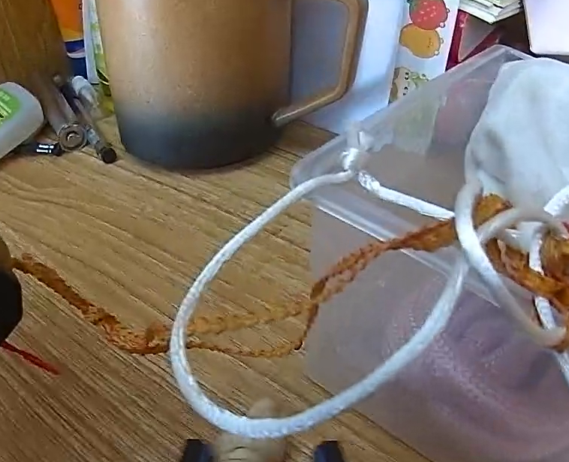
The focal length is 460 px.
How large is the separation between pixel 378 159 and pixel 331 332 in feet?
0.147

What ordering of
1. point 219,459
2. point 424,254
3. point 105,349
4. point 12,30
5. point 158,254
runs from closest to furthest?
point 424,254, point 219,459, point 105,349, point 158,254, point 12,30

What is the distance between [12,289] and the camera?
0.071 m

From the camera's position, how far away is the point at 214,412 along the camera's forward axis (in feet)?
0.181

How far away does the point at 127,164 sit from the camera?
8.82 inches

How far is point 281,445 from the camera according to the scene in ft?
0.386

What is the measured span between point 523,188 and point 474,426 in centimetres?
5.6

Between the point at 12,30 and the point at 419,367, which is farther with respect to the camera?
the point at 12,30

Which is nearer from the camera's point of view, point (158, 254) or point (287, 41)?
point (158, 254)

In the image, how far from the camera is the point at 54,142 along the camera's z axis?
23.9cm

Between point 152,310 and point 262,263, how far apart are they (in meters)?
0.045

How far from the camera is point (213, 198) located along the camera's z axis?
203 mm

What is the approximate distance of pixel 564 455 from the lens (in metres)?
0.079

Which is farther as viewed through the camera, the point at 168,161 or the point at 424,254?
the point at 168,161

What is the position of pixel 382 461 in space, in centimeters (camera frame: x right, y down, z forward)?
(2.9, 6.4, 11.8)

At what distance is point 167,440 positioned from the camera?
0.120m

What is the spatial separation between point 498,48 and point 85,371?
0.209 metres

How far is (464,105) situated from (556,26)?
9.9cm

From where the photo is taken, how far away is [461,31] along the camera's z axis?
0.626 ft

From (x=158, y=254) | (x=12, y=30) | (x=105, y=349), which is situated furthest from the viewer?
(x=12, y=30)

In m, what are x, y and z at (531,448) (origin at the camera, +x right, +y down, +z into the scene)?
(0.057, 0.045, 0.085)

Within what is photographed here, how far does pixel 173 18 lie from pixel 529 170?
14.1 cm

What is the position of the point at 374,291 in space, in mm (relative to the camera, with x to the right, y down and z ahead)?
(19, 12, 94)
